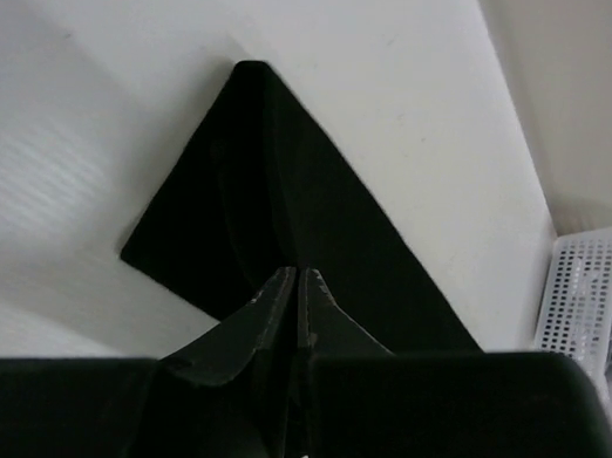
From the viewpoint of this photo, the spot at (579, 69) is 21.3 inches away.
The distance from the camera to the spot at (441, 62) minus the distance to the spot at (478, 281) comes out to -4.1 inches.
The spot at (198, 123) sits 9.2 inches from the camera.
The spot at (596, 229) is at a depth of 31.1 inches.
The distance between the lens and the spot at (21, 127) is 6.8 inches.
